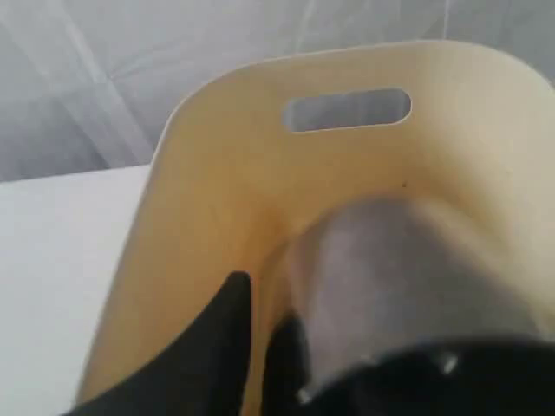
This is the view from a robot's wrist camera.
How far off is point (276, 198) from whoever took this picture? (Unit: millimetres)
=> About 317 mm.
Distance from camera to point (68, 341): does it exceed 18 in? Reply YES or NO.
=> NO.
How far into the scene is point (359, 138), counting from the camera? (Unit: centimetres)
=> About 28.3 cm.
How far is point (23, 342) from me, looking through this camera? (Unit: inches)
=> About 12.4 in.
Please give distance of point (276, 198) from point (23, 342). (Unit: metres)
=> About 0.212 m.
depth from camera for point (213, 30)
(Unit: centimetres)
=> About 38.1 cm.
